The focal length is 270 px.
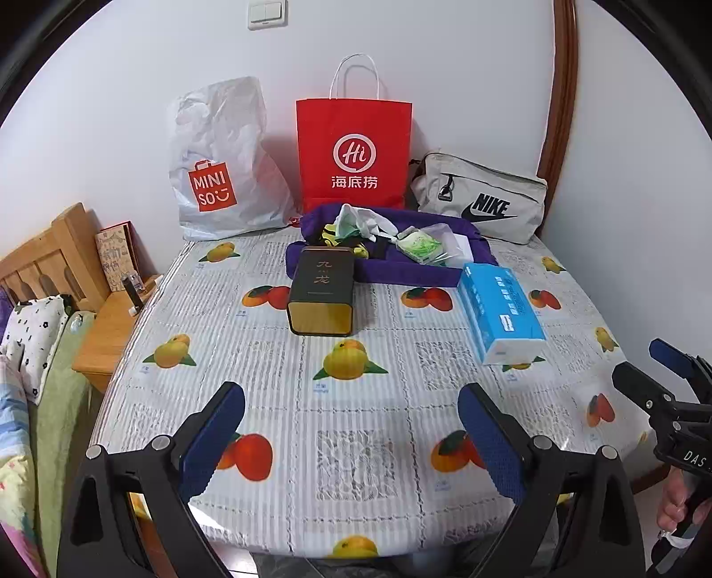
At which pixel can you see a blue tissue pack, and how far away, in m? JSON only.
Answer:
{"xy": [501, 311], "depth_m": 0.319}

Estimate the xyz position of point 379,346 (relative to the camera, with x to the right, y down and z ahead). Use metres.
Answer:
(0.036, 0.049, 0.352)

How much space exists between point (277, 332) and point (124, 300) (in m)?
0.673

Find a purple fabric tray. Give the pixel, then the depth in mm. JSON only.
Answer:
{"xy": [414, 271], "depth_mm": 422}

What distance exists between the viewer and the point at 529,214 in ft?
1.741

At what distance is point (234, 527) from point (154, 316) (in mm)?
345

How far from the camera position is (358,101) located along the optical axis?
41.0 centimetres

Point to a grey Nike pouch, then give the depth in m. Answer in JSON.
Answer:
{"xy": [481, 198], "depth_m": 0.529}

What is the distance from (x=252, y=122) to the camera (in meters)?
0.372

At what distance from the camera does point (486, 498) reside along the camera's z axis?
20.5 cm

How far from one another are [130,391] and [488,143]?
37.13 inches

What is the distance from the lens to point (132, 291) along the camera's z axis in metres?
0.575

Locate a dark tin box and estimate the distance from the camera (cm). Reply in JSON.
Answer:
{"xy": [321, 296], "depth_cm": 32.3}

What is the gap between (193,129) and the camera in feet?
1.099

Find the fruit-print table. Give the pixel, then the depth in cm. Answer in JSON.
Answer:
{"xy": [356, 400], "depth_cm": 29.2}

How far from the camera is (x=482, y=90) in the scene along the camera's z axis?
47.9 cm

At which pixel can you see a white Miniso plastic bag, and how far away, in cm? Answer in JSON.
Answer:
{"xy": [218, 169], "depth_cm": 39.7}

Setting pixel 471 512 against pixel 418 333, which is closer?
pixel 471 512

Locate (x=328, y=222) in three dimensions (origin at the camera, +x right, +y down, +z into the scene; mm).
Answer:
(-48, -181, 552)

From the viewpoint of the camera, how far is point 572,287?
469mm

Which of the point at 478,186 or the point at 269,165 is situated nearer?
the point at 269,165

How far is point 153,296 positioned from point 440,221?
604mm

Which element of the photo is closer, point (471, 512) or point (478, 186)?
point (471, 512)
